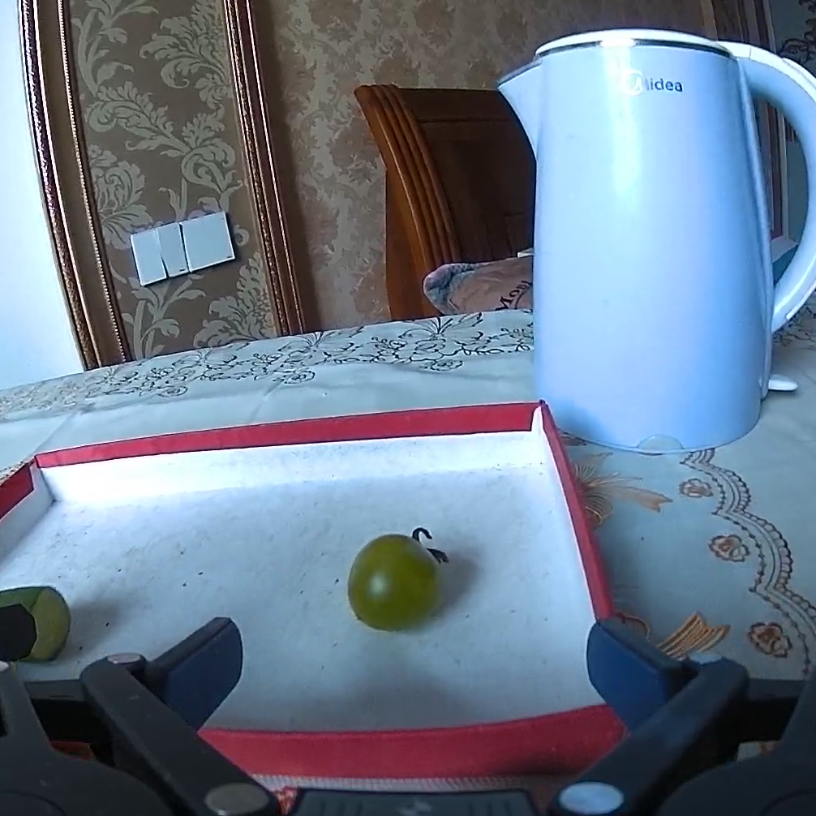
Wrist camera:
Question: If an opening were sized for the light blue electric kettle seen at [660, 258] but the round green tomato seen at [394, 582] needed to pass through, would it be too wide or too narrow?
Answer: too wide

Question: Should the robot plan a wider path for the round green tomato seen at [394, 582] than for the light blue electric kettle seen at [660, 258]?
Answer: no

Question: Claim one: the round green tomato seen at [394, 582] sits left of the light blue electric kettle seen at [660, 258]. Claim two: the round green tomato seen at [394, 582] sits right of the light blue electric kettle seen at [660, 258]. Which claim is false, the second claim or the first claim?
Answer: the second claim

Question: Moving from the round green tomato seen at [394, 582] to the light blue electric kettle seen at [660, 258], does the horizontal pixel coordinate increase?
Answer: yes

